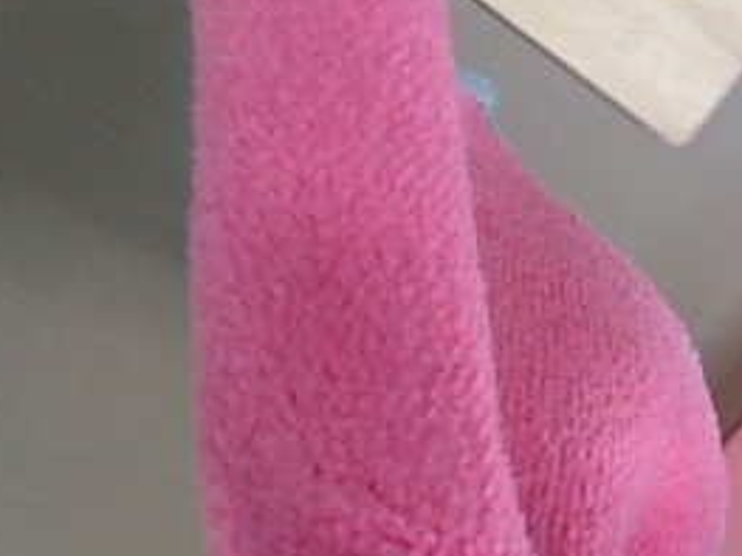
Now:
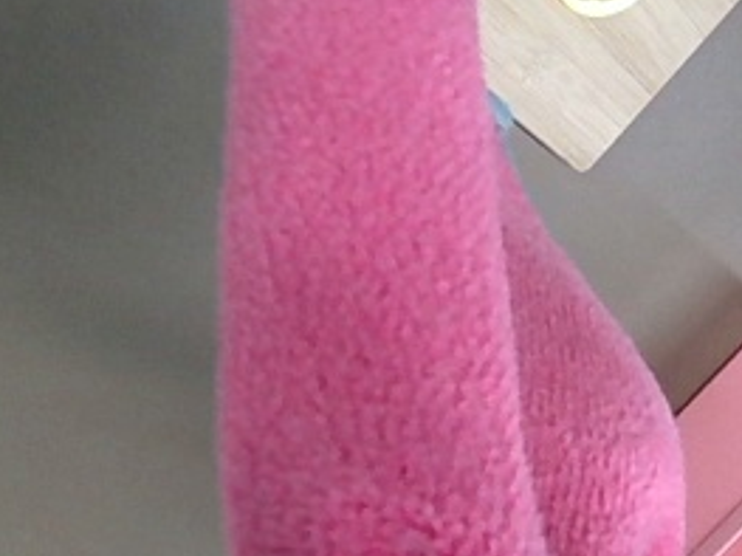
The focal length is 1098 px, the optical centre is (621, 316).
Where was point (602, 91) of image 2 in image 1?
[693, 66]
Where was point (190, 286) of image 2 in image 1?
hidden
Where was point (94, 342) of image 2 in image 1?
hidden
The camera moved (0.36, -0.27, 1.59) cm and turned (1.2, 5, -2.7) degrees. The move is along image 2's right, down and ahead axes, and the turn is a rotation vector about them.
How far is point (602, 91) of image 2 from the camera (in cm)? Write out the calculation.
In image 1: (693, 66)
Lens distortion: small
With the camera's turn undone = (693, 66) rotated by (-1.2, -5, 2.7) degrees = (608, 92)
Disparity in x = 608 - 602 = 6 px, too small to triangulate
Depth ~ 53.2 cm
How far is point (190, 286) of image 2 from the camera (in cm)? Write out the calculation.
In image 1: hidden, so can't triangulate
Depth ~ 47.7 cm
